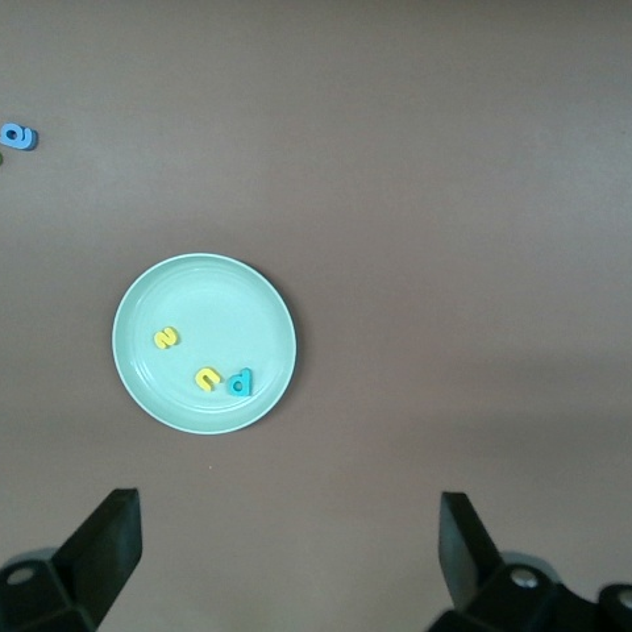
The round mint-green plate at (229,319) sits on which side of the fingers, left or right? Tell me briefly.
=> It's left for the round mint-green plate.
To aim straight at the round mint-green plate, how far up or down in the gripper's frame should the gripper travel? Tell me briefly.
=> Looks like 1.2 cm up.
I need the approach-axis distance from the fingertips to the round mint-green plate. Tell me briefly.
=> The round mint-green plate is 40.5 cm ahead.
